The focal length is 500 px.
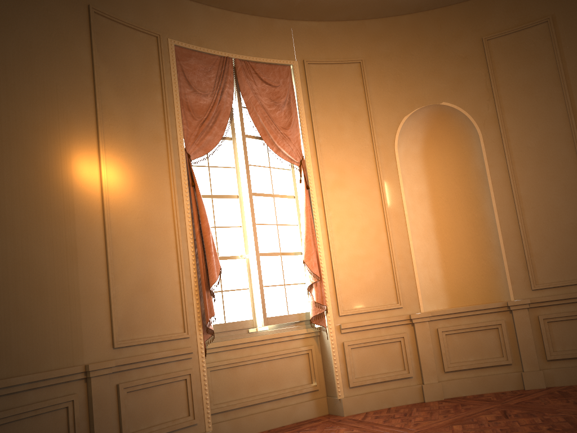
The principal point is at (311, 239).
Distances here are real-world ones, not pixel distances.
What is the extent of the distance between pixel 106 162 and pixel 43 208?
0.72 m

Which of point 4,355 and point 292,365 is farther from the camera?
point 292,365

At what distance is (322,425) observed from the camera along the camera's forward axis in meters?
4.62

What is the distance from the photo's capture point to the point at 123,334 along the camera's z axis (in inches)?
151

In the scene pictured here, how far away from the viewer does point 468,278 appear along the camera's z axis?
569 centimetres

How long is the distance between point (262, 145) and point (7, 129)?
8.20ft

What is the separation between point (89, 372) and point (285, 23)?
161 inches

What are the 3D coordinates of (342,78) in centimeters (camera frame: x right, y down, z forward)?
(35, -180, 559)

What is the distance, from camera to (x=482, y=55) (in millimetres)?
5537

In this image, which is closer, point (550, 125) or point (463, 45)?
point (550, 125)

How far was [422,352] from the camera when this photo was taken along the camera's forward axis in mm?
5141

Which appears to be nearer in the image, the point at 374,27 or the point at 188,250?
the point at 188,250

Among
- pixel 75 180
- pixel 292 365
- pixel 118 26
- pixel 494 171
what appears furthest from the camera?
pixel 494 171

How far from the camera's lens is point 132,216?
4.10 m

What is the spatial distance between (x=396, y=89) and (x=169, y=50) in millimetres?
2474

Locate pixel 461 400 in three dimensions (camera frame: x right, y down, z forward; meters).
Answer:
(1.48, 1.58, 4.94)

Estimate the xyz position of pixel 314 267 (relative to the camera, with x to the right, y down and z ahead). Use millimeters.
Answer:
(31, 280, 5008)

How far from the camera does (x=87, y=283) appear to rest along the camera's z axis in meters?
3.65

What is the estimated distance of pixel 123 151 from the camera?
4.15 metres

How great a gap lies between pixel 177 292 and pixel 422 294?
2677 mm

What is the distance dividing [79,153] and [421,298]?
3515 millimetres

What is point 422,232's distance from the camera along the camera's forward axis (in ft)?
18.9

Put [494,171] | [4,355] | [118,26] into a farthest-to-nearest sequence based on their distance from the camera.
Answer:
1. [494,171]
2. [118,26]
3. [4,355]
